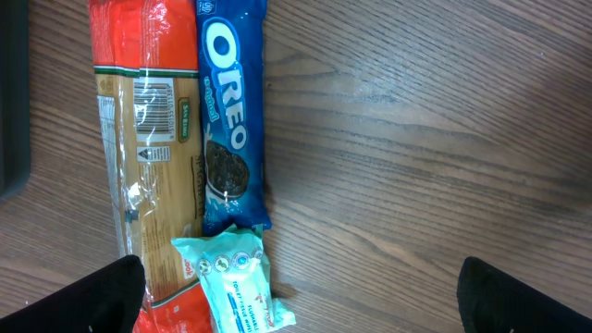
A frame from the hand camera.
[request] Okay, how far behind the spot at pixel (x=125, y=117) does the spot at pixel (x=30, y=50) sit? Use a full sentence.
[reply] Taking the spot at pixel (x=125, y=117) as the reference, the spot at pixel (x=30, y=50) is farther away by 3.6 cm.
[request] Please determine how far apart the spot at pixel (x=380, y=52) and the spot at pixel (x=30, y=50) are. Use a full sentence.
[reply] distance from the spot at pixel (x=380, y=52) to the spot at pixel (x=30, y=50) is roughly 28.2 cm
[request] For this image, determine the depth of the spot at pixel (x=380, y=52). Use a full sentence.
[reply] Relative to the camera, the spot at pixel (x=380, y=52) sits at a depth of 23.7 cm.
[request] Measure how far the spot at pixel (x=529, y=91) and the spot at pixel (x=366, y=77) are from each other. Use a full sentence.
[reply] The spot at pixel (x=529, y=91) and the spot at pixel (x=366, y=77) sit about 13.4 cm from each other.
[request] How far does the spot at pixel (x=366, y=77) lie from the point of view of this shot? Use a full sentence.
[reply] The z-distance from the camera to the spot at pixel (x=366, y=77) is 24.3 cm.
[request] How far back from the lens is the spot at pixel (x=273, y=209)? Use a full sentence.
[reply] From the viewpoint of this photo, the spot at pixel (x=273, y=209) is 27.6 cm away.
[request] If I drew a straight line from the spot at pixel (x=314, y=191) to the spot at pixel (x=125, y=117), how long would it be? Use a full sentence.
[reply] Between the spot at pixel (x=314, y=191) and the spot at pixel (x=125, y=117), the distance is 15.9 cm.
